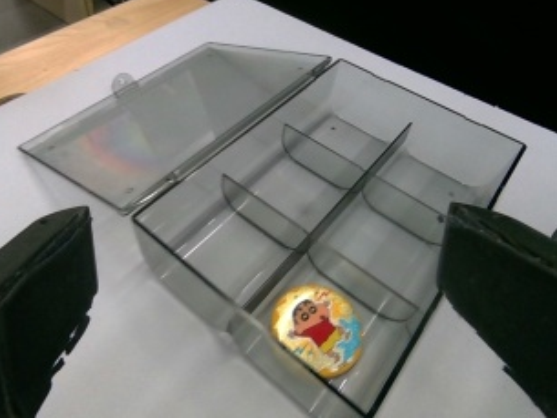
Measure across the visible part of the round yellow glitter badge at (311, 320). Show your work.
Real size ≈ 4.3 cm
Endpoints: (284, 296), (357, 359)
Size in pixels = √((357 - 284)² + (359 - 296)²) = 96 px
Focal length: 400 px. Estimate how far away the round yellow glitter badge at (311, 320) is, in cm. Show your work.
Distance = focal length × real size / size in pixels = 400 × 4.3 / 96 = 17.9 cm
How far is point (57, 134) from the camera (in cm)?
26.5
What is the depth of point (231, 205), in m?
0.232
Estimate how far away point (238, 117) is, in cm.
28.3
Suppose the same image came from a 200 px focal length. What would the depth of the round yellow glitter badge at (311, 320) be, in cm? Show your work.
Distance = focal length × real size / size in pixels = 200 × 4.3 / 96 = 9.0 cm
